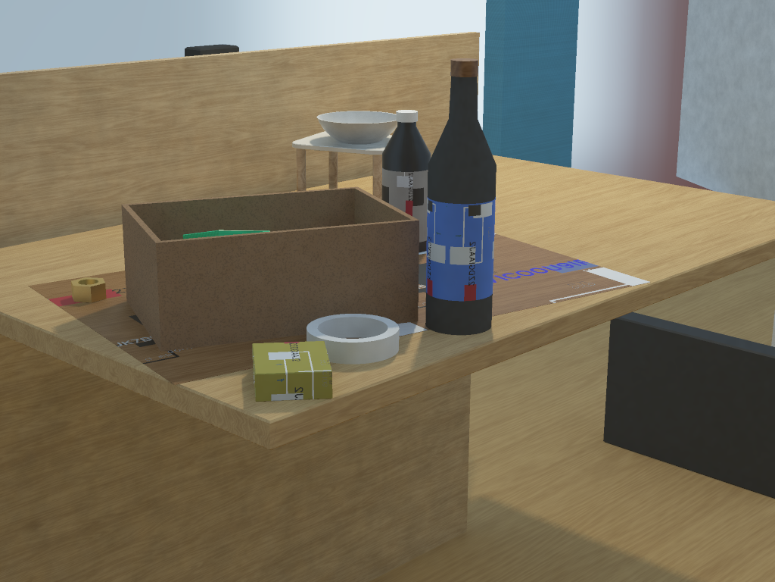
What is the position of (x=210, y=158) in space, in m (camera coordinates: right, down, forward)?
(-0.290, -0.217, 2.042)

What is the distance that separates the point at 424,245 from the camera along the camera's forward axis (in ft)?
5.75

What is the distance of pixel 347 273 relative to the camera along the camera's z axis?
4.590 feet

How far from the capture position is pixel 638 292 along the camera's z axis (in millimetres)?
1587

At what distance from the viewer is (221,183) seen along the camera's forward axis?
6.793 feet

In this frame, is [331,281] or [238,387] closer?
[238,387]

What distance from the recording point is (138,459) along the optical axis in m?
2.06

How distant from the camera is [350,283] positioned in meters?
1.40

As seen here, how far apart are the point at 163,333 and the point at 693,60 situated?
5.57 metres

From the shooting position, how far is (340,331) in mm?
1385

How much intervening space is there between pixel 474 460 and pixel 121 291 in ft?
5.68

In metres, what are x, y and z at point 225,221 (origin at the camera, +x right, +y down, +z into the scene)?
(-0.199, -0.085, 1.532)

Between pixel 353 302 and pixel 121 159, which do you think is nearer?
pixel 353 302

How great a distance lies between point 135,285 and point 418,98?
105.6cm

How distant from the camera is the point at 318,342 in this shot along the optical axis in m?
1.29

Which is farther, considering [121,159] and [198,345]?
[121,159]

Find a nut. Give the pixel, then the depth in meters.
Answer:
(88, 289), 1.507 meters

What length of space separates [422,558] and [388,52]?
1.07 metres
